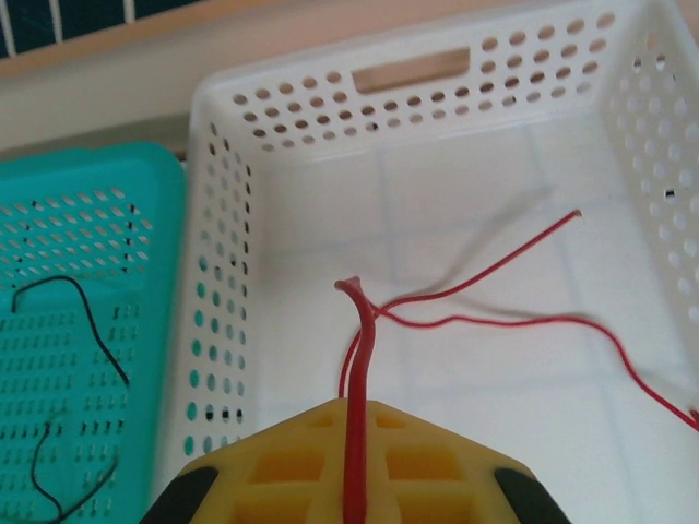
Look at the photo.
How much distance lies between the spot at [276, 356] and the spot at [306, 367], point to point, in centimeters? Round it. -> 2cm
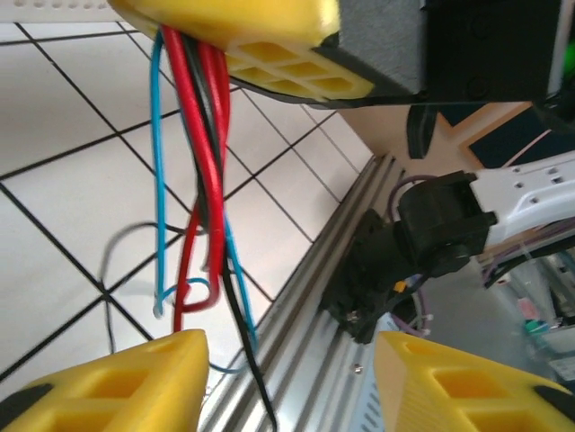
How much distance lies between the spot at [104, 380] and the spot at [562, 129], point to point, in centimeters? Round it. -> 23cm
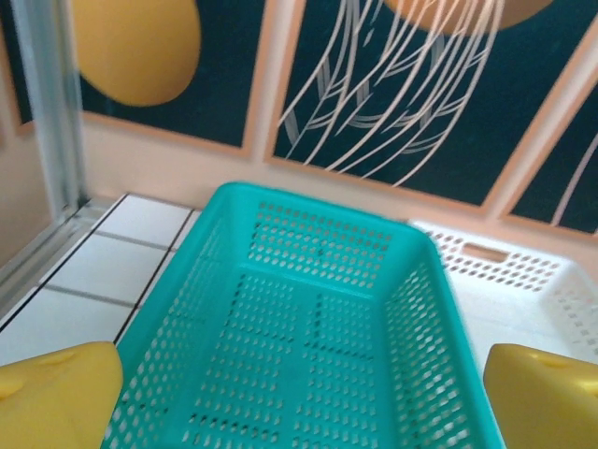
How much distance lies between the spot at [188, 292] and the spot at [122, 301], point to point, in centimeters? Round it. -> 12cm
